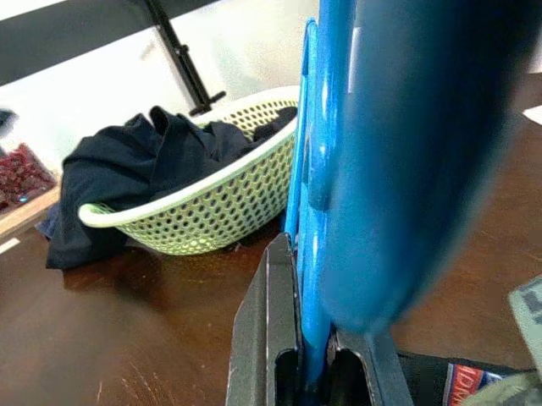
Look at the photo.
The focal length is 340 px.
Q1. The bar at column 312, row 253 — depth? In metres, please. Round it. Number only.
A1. 0.06

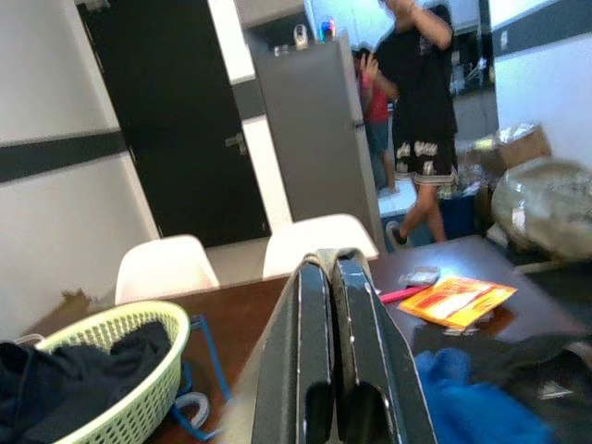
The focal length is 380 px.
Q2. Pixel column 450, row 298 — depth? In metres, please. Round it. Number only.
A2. 0.60

